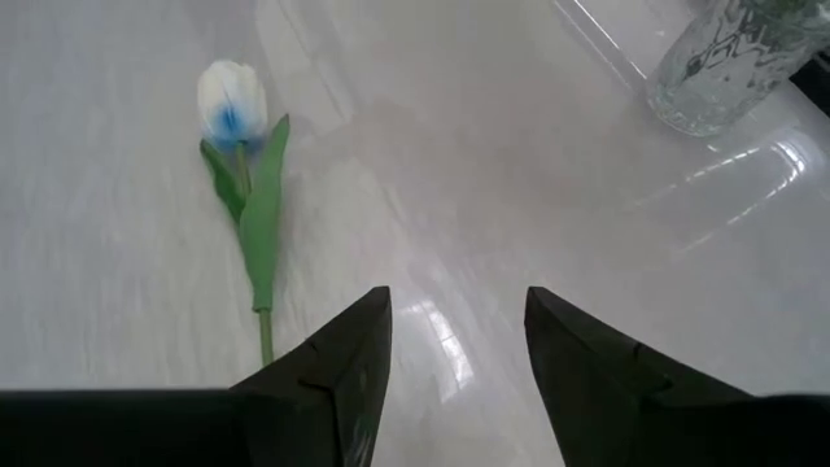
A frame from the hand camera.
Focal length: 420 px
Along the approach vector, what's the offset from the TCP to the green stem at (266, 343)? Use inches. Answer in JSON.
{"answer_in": 2.8}

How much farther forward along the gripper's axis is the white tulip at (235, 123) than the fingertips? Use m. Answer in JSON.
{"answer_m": 0.130}

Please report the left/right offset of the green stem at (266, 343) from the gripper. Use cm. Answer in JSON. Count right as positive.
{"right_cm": -8.3}

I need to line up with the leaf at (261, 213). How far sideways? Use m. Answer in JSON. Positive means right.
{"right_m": -0.089}

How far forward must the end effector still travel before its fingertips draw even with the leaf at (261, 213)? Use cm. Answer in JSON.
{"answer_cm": 10.0}

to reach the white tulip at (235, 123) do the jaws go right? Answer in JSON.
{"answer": false}

